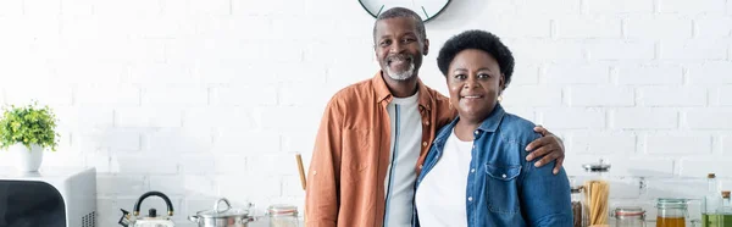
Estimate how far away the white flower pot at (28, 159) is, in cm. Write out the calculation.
Edge pixels: (8, 151), (43, 151)
Real size ≈ 10.5 cm
Apparent size = 43 − 8 = 35 px
Focal length ≈ 960 px
Depth = focal length × real size ÷ apparent size = 960 × 10.5 ÷ 35 = 288.0 cm
